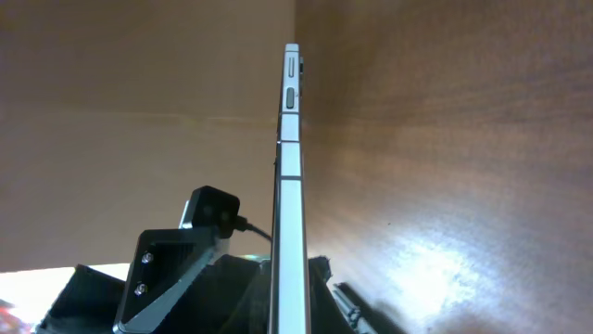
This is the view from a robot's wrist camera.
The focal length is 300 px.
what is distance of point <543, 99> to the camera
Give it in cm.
26.5 centimeters.
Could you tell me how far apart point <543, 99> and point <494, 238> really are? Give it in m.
0.142 meters.
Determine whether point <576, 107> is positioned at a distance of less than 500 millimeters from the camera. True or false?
True.
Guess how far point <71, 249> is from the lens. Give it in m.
0.801 meters.
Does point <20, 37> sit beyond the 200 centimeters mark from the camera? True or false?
False.
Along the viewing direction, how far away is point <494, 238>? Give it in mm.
308 millimeters.
